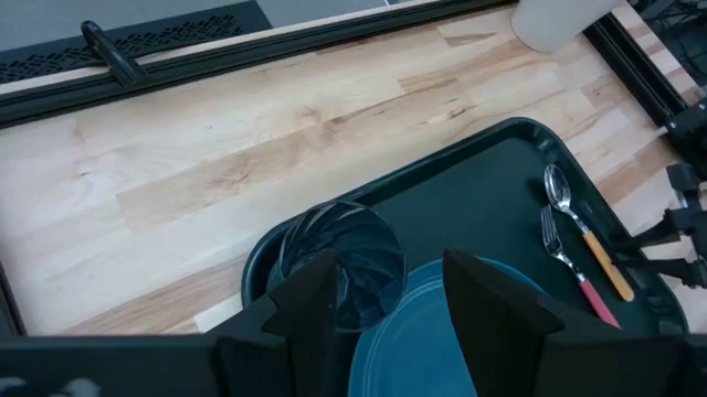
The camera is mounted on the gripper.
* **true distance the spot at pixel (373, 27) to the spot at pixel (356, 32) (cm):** 2.9
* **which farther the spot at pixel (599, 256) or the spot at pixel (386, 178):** spot at pixel (599, 256)
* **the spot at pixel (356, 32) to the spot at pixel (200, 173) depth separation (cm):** 10.8
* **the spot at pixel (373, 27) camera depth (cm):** 47.3
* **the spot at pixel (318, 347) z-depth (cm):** 7.8
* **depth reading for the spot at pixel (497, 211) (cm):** 44.0
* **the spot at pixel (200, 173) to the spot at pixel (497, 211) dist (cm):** 34.2
